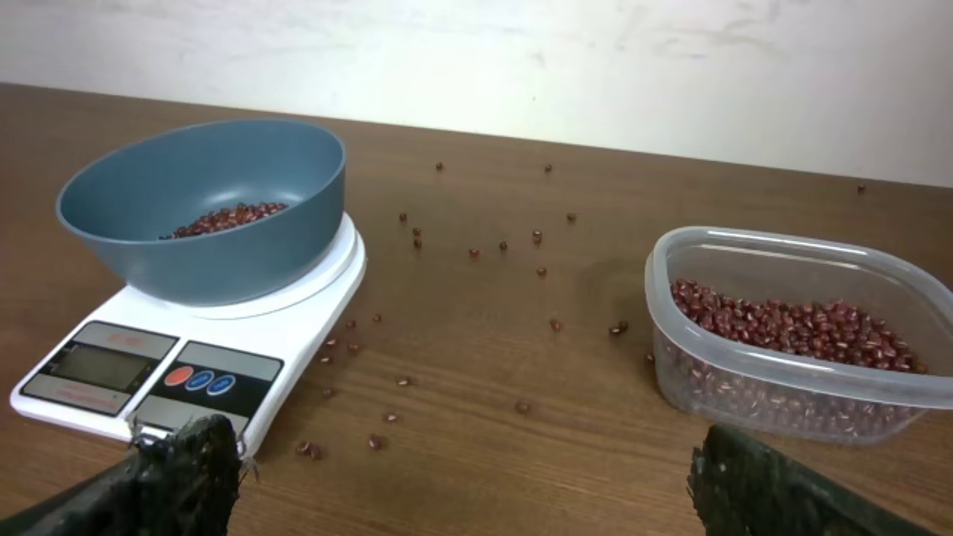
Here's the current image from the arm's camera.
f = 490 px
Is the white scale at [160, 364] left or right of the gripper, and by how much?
left: 189mm
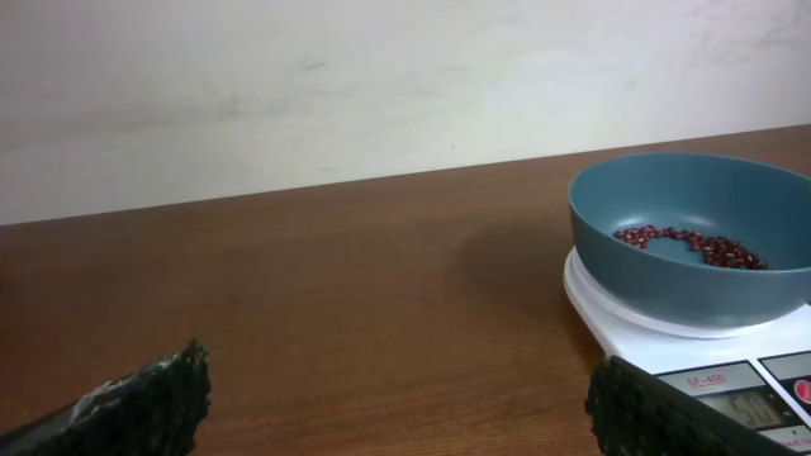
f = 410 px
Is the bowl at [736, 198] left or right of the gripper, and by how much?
right: 266mm
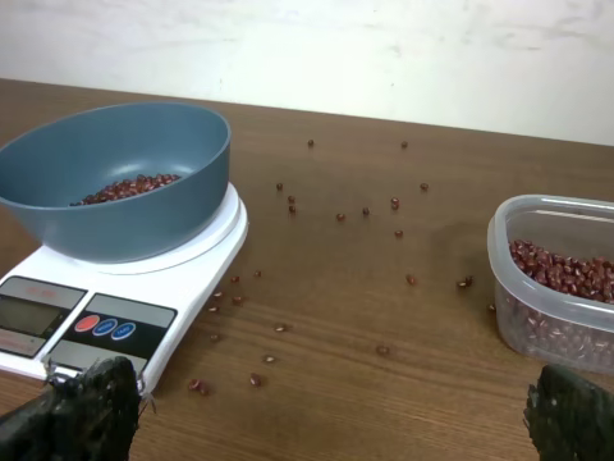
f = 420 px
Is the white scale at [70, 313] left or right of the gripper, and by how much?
left: 188mm
